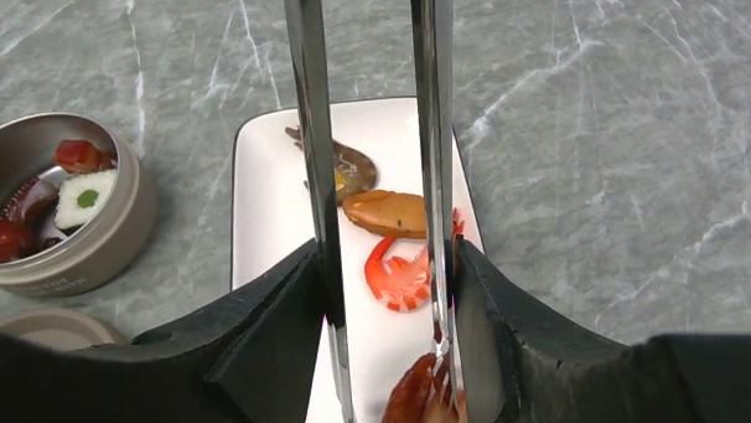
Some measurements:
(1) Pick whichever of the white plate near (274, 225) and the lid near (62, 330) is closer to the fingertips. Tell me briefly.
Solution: Nearer: the white plate
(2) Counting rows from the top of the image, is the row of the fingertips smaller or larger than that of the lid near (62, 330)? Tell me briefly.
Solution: The row number is smaller for the fingertips.
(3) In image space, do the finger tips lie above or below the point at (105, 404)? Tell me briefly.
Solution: The finger tips appear above the point at (105, 404) in the picture.
